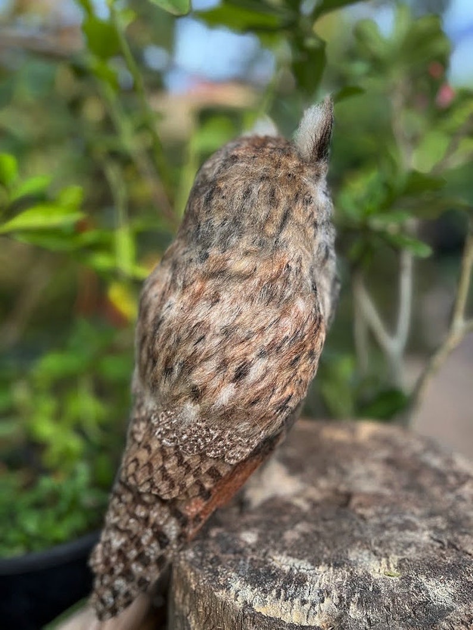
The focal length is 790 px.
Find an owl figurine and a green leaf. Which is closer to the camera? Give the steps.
Owl figurine: at (223, 348), depth ≈ 32.3 cm
Green leaf: at (308, 64), depth ≈ 42.0 cm
Comparison: 32.3 < 42.0
Closer: owl figurine
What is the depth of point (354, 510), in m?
0.375
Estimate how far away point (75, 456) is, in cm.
51.2
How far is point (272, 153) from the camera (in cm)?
34.8
